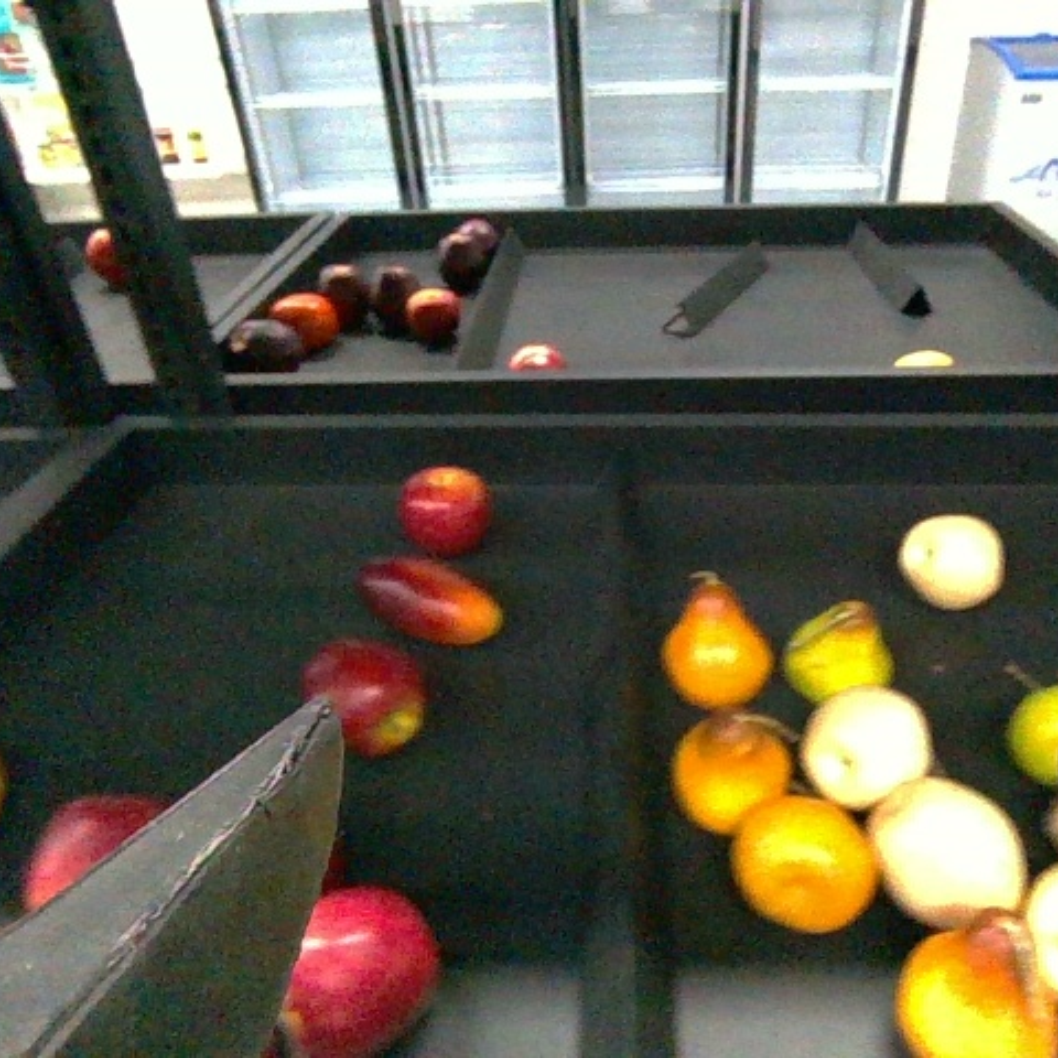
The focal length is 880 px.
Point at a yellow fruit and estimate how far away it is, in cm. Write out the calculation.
Location: (801, 858)
Edges: (751, 811), (857, 917)
Span in the image = √((857 - 751)² + (917 - 811)²) = 150 px
Real span ≈ 8.0 cm
Distance from the camera = focal length × real span / span in the image = 880 × 8.0 / 150 = 46.9 cm
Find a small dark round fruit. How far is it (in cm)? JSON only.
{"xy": [342, 285], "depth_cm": 130.2}
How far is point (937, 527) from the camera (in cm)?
74.9
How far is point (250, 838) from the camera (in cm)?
7.8
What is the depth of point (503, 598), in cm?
76.2
